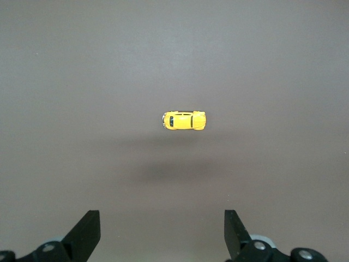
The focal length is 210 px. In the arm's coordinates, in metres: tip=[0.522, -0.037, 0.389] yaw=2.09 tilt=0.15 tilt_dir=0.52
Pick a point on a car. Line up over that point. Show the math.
Car: at (184, 120)
Going straight down, the gripper lands at: (171, 123)
Gap right in the picture ≈ 0.031 m
Gap up in the picture ≈ 0.008 m
Picture right, in the arm's axes = (cos(yaw), sin(yaw)) = (cos(2.09), sin(2.09)) = (-0.496, 0.868)
Picture up, in the arm's axes = (-sin(yaw), cos(yaw)) = (-0.868, -0.496)
Move = gap right × picture right + gap up × picture up = 0.031 × (-0.496, 0.868) + 0.008 × (-0.868, -0.496) = (-0.022, 0.023) m
Goal = tip + move = (0.522, -0.037) + (-0.022, 0.023) = (0.500, -0.014) m
Length of the move = √((-0.022)² + 0.023²) = 0.032 m
Lined up to begin with (within 0.02 m)? 0.032 ≥ 0.02, so no
